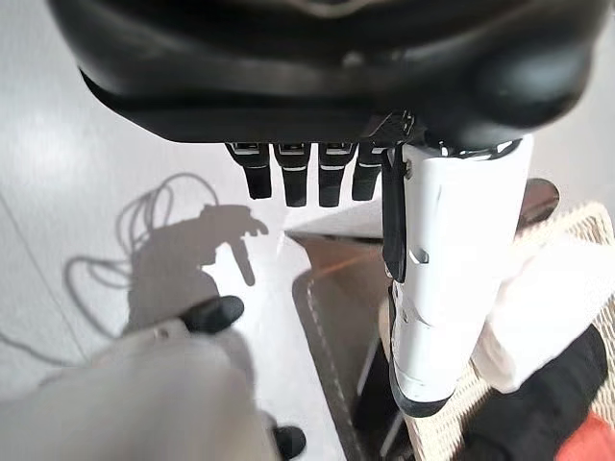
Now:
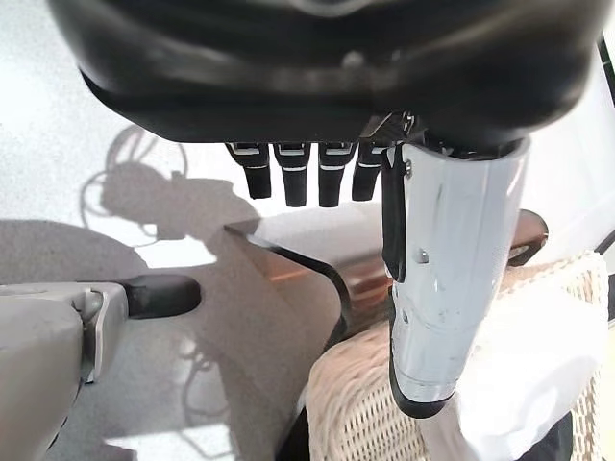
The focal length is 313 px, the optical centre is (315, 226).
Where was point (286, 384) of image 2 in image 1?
[353, 360]
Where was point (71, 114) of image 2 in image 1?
[157, 160]
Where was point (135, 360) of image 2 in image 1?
[230, 349]
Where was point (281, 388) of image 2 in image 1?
[348, 364]
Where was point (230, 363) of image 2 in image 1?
[304, 346]
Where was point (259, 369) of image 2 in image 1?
[329, 349]
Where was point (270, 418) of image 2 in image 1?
[343, 390]
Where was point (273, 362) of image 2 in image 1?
[339, 342]
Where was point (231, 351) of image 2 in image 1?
[303, 335]
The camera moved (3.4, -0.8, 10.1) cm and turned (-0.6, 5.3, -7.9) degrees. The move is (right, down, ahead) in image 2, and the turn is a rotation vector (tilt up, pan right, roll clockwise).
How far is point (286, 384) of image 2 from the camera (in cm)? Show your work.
Match in image 1: (353, 360)
Lens distortion: small
Corrected for the turn = (353, 360) rotated by (0.6, -5.3, 7.9) degrees = (306, 358)
Shift in y = 358 - 384 = -26 px
Pixels from centre = 358 - 226 = 132 px
Depth = (focal length * move down - pixels from centre * move ahead) / shift = (313 * (-0.8) - 132 * 10.1) / (-26) = (-250.4 - 1333.2) / (-26) = -1583.6 / (-26) = 60.9 cm
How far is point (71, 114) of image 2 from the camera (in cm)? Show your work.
Match in image 1: (157, 160)
Lens distortion: small
Corrected for the turn = (157, 160) rotated by (0.6, -5.3, 7.9) degrees = (130, 129)
Shift in x = 130 - 71 = 59 px
Pixels from centre = 130 - 315 = -185 px
Depth = (focal length * move right - pixels from centre * move ahead) / shift = (313 * 3.4 - (-185) * 10.1) / 59 = (1064.2 - (-1868.5)) / 59 = 2932.7 / 59 = 49.7 cm
